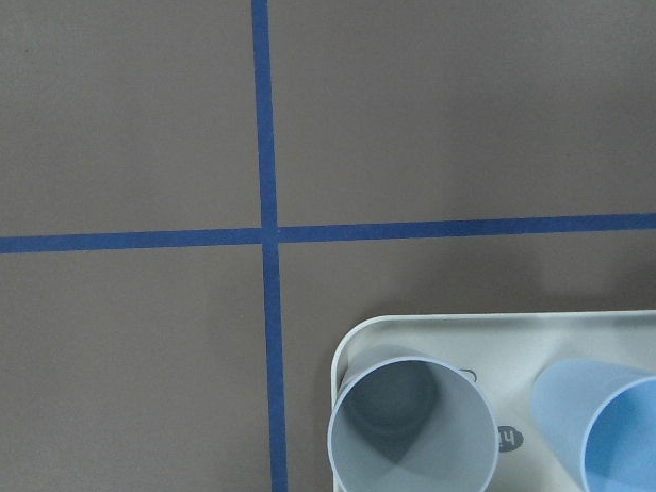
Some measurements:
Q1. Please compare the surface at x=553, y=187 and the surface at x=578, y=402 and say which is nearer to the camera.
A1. surface at x=578, y=402

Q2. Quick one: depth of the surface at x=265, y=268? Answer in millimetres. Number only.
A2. 304

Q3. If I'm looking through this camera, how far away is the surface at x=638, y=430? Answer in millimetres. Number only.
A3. 286

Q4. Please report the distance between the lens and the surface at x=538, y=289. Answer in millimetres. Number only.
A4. 308

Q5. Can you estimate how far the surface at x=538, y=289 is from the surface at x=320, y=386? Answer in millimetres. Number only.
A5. 148

